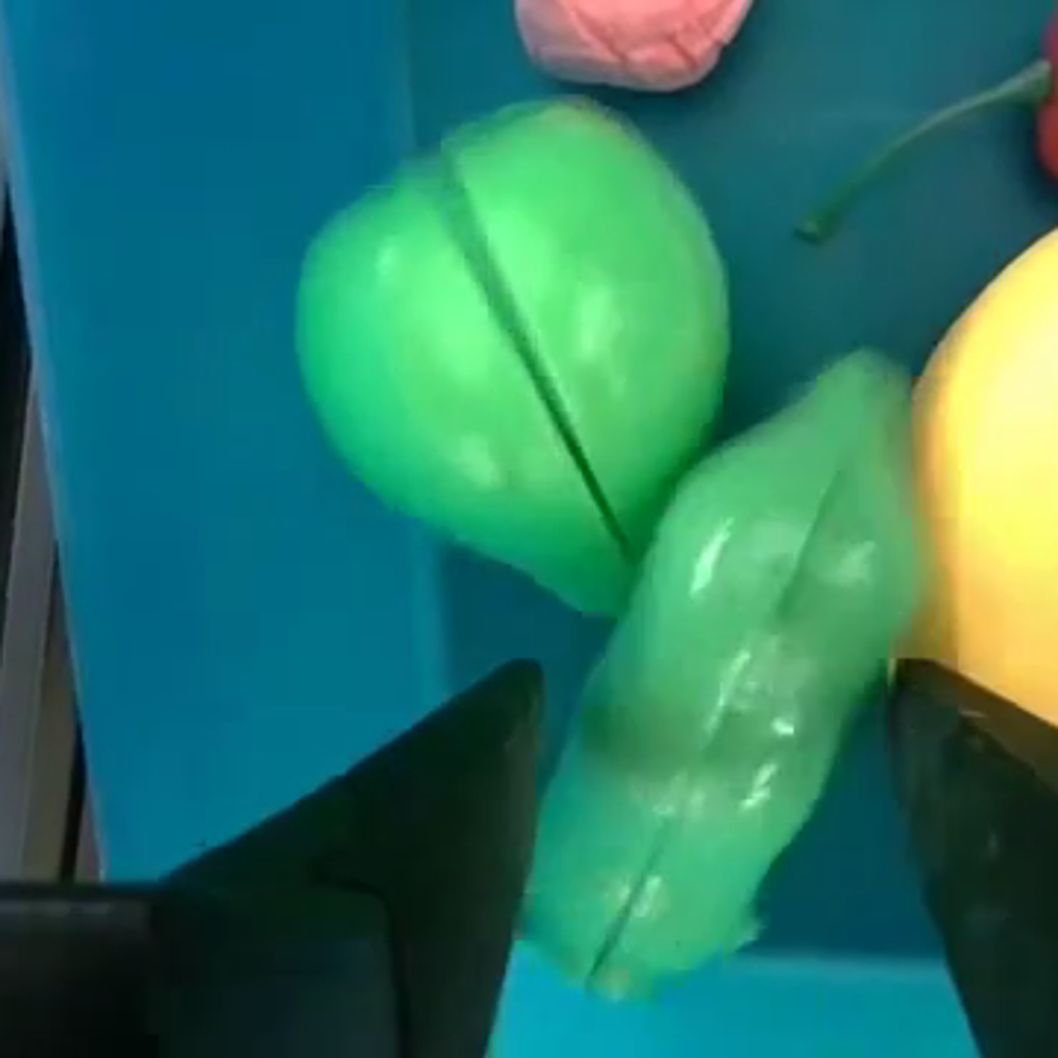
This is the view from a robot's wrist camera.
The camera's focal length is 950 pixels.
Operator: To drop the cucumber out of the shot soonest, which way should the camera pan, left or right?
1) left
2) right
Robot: 1
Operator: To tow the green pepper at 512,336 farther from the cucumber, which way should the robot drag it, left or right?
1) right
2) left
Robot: 2
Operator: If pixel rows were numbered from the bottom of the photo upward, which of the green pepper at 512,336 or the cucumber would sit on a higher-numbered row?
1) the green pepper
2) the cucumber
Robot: 1
